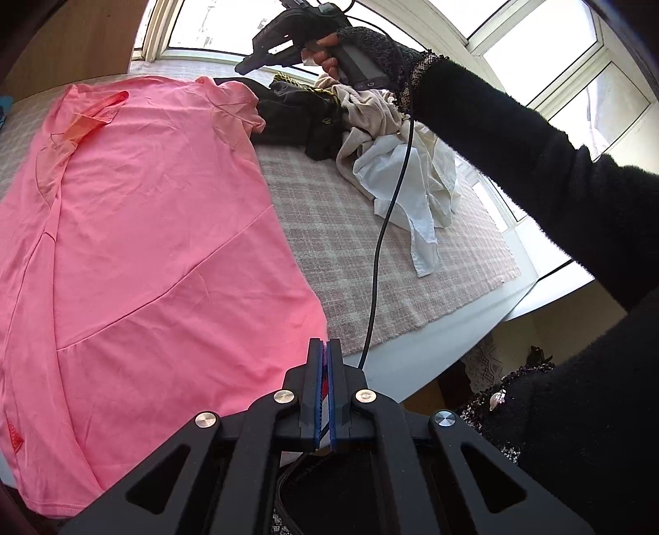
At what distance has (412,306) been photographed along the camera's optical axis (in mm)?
307

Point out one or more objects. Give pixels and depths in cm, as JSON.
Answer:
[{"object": "beige knit sweater", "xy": [366, 110], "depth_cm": 31.6}, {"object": "white shirt", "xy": [412, 185], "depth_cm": 36.3}, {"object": "pink T-shirt", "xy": [156, 246], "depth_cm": 18.0}]

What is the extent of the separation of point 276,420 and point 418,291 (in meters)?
0.296

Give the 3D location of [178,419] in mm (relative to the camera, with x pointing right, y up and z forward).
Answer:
(-105, -100, 136)

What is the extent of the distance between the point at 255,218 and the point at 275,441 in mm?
220

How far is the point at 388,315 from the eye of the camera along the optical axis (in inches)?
10.97

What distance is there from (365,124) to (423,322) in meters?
0.301

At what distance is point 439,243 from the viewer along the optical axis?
41.9cm

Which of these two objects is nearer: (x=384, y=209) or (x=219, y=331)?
(x=219, y=331)

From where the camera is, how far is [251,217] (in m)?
0.241

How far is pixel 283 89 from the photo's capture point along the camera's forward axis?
0.335 meters

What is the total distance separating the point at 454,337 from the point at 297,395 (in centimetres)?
32.2

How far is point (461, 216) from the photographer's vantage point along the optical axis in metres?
0.552

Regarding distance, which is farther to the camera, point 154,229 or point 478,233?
point 478,233

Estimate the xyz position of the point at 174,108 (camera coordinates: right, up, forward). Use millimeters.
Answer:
(-220, 248, 256)

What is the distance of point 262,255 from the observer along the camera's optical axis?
22.9cm

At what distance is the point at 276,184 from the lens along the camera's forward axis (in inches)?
11.44
